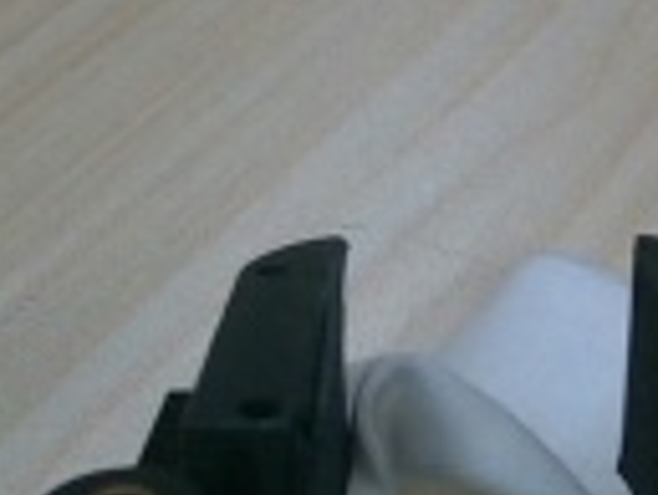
<question>Tell me the distance from the viewpoint to the spot at (x=28, y=380). Use metres. Answer in JSON.</question>
<answer>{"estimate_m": 0.148}</answer>
<question>Distance from the spot at (x=584, y=482) to the spot at (x=553, y=421)? Use metres. Answer in JSON.</question>
<answer>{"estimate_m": 0.013}</answer>
<question>What's the range from the camera to the spot at (x=553, y=421)? Use metres. Answer in JSON.</question>
<answer>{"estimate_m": 0.140}</answer>
